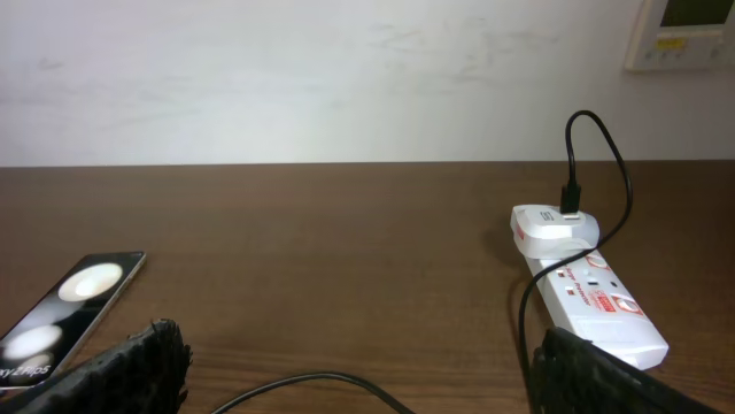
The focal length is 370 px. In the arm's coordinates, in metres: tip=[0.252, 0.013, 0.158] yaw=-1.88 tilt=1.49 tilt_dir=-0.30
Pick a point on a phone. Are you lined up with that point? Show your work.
Phone: at (44, 338)
Spot straight below the gripper: below the image
Gap right in the image ≈ -0.282 m
Gap up in the image ≈ 0.150 m
Image right, in the arm's axes = (cos(yaw), sin(yaw)) = (cos(-1.88), sin(-1.88)) = (-0.304, -0.953)
Image up, in the arm's axes = (-sin(yaw), cos(yaw)) = (0.953, -0.304)
Move = gap right × image right + gap up × image up = -0.282 × (-0.304, -0.953) + 0.150 × (0.953, -0.304) = (0.229, 0.223) m
Target = tip + move = (0.252, 0.013) + (0.229, 0.223) = (0.481, 0.236) m
Distance to move = √(0.229² + 0.223²) = 0.320 m
Lined up (within 0.02 m)? 0.320 ≥ 0.02, so no
